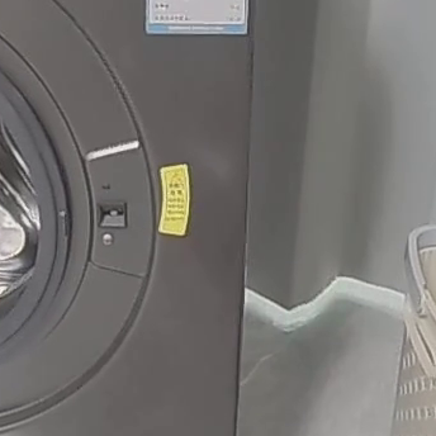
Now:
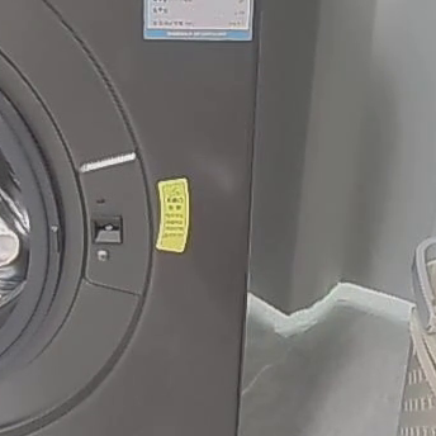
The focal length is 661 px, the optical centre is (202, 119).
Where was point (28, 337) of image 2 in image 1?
[36, 320]
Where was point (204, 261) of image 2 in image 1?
[204, 246]
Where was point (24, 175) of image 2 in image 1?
[32, 162]
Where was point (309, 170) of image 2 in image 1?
[307, 164]
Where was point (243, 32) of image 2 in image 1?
[240, 27]
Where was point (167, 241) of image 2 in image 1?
[169, 225]
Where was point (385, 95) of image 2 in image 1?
[380, 91]
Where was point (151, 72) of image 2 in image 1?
[153, 65]
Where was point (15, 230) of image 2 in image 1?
[21, 223]
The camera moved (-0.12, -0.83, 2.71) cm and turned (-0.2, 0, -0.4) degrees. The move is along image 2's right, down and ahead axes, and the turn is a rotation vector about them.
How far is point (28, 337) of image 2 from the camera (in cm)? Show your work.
In image 1: (36, 320)
Lens distortion: too large to triangulate
Depth ≈ 48.5 cm
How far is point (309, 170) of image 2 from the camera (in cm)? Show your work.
In image 1: (307, 164)
Lens distortion: small
Without the rotation = (307, 164) rotated by (0.2, 0, 0.4) degrees = (307, 162)
Parallax in y = 162 - 170 = -8 px, too small to triangulate
Depth ≈ 100.7 cm
